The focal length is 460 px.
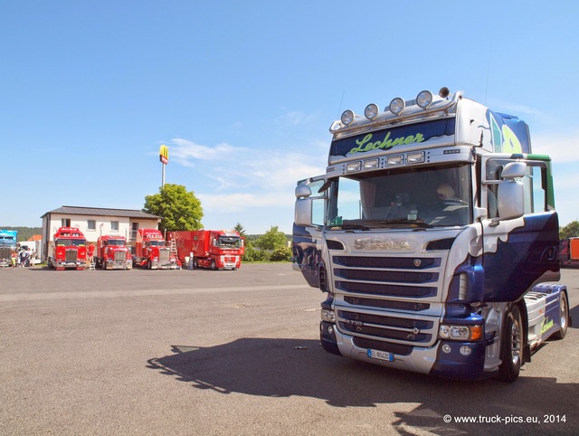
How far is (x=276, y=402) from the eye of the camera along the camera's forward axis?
514 centimetres

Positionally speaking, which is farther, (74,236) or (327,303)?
(74,236)

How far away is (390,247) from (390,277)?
37cm

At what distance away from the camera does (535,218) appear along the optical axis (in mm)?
5875

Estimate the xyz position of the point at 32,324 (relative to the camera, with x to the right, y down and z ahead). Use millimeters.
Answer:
(-5646, 2332, 10078)

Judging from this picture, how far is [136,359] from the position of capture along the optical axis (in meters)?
7.12

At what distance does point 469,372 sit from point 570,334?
6199 mm

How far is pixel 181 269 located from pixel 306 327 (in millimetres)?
30602

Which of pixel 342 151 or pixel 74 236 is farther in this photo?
pixel 74 236

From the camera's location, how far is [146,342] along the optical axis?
8.41 m

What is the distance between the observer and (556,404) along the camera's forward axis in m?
5.19

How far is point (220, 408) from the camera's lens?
4945 millimetres

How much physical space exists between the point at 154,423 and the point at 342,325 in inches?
107

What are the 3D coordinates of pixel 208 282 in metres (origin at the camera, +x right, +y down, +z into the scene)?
(-4.12, 3.29, 23.38)

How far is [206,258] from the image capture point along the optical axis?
38.8 m

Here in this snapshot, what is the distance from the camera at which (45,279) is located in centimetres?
2420

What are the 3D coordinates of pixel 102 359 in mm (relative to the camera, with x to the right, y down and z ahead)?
(-2883, 2185, 7090)

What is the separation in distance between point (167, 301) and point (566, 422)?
12.0 meters

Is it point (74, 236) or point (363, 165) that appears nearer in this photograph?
point (363, 165)

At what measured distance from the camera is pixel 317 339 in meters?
8.98

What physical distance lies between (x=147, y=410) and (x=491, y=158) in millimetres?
4914

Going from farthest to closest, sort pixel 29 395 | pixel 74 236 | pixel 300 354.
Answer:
1. pixel 74 236
2. pixel 300 354
3. pixel 29 395

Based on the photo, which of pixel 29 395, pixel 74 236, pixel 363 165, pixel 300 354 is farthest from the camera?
pixel 74 236
